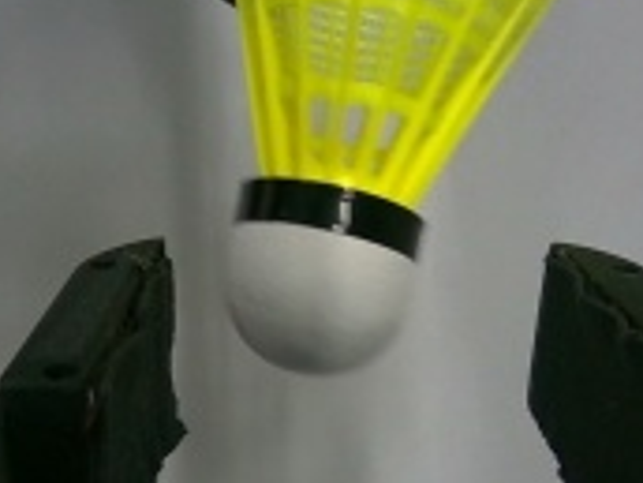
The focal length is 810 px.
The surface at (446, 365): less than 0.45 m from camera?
Yep.
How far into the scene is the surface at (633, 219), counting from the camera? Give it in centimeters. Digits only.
20.8
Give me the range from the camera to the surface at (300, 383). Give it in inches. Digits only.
7.7
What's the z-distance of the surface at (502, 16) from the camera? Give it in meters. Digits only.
0.112
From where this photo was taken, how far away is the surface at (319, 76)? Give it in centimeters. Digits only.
10.9
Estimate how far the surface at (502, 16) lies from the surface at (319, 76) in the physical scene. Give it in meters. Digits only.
0.026
